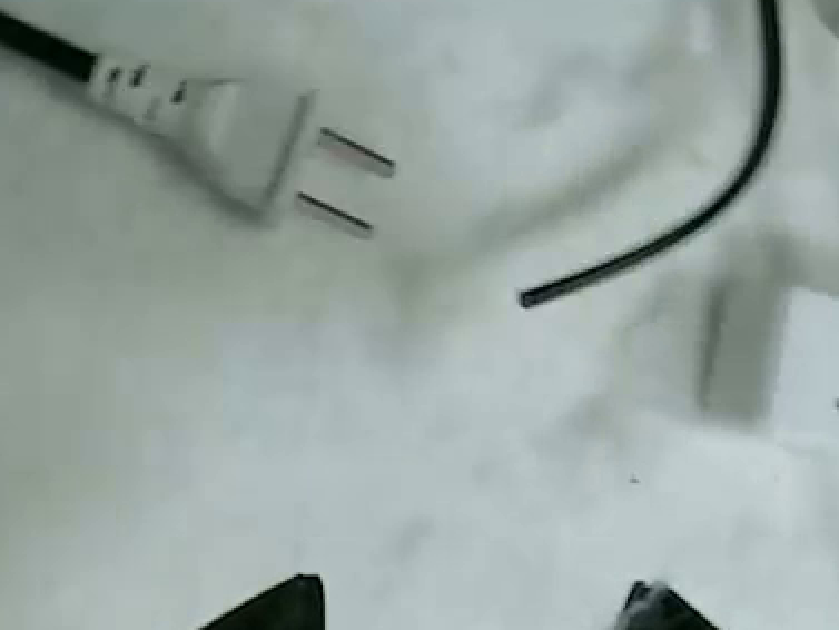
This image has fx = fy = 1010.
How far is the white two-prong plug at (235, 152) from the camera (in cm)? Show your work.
True size: about 2.1 cm
Edges: (226, 199), (250, 81)
Apparent size = sqrt((250 - 226)^2 + (199 - 81)^2) = 120 px
Distance = focal length * true size / apparent size = 1010 * 2.1 / 120 = 17.7 cm
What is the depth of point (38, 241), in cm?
17.2
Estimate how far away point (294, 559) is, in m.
0.186
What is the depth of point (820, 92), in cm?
21.0
